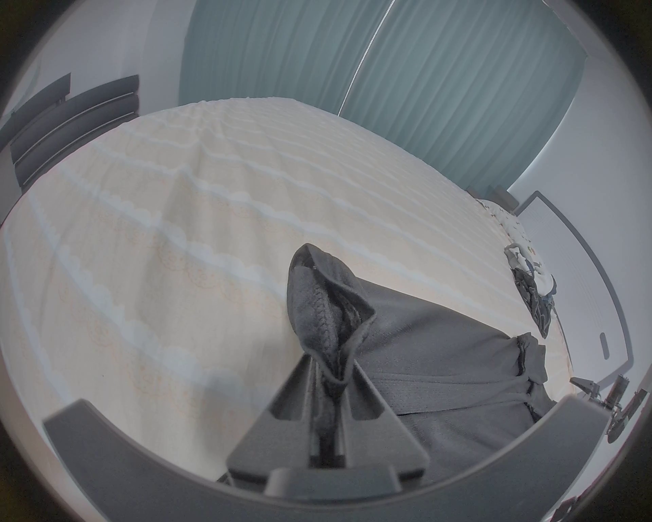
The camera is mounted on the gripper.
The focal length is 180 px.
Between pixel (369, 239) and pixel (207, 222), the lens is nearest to pixel (207, 222).
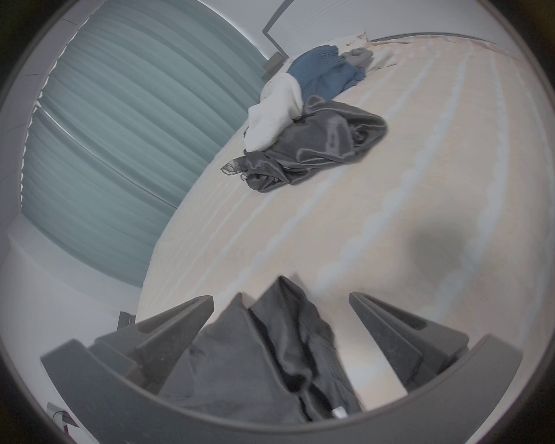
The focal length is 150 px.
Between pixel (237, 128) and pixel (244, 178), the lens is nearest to pixel (244, 178).
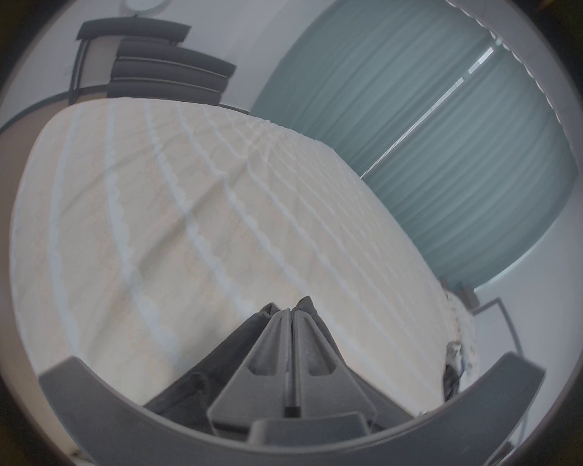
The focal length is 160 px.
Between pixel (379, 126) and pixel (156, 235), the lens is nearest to pixel (156, 235).
